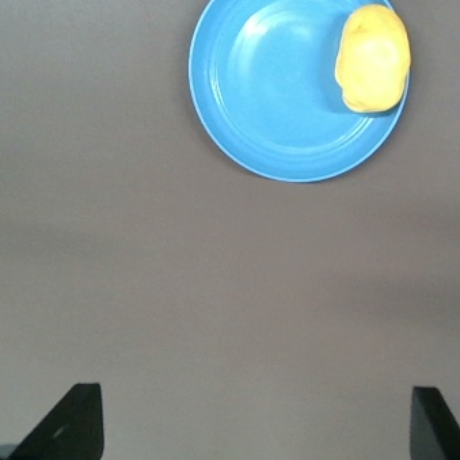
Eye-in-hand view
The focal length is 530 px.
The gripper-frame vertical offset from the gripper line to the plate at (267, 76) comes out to 0.14 m up.
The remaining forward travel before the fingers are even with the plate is 0.35 m.
